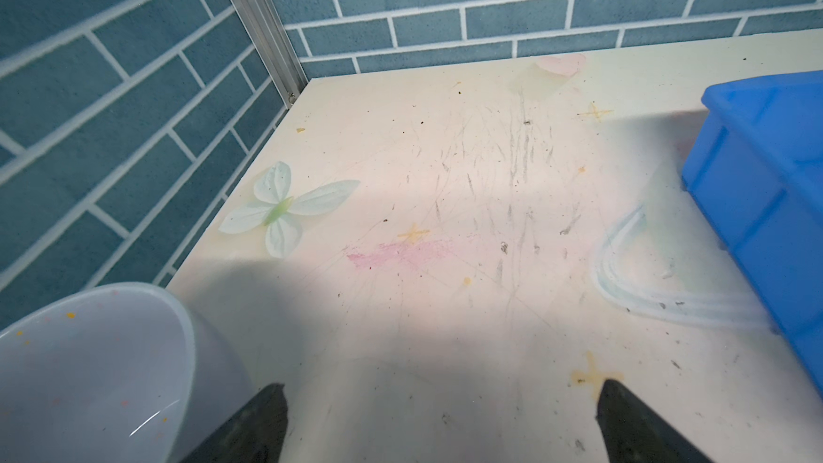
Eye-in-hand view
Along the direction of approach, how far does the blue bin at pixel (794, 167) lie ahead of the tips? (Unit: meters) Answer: approx. 0.070 meters
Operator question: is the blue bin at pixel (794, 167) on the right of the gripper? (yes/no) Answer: yes
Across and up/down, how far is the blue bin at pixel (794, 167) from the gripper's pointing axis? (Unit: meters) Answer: right: 0.159 meters and up: 0.034 meters
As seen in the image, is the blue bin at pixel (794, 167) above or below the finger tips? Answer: above
